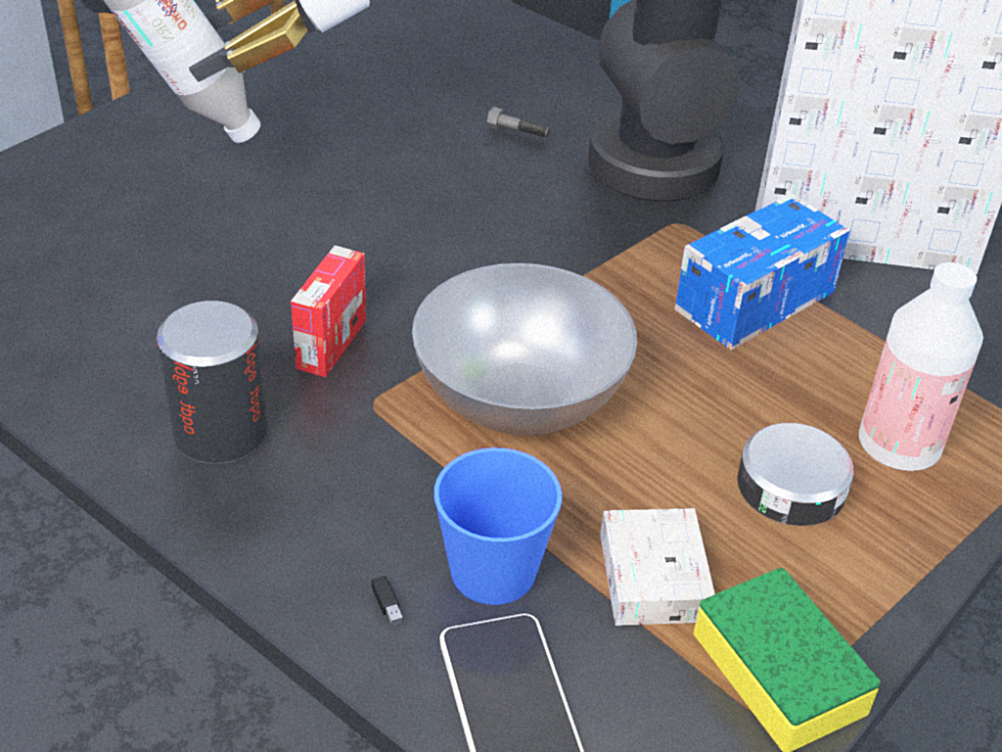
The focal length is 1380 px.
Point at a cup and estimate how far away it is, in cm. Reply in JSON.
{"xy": [496, 510], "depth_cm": 101.5}
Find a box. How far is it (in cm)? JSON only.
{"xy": [329, 310], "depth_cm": 112.5}
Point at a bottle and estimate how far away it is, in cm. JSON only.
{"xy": [923, 373], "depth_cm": 104.0}
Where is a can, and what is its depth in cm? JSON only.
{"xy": [213, 381], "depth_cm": 101.8}
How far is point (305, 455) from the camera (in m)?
1.09
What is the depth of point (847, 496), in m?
1.08
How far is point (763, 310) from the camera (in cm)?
120.5
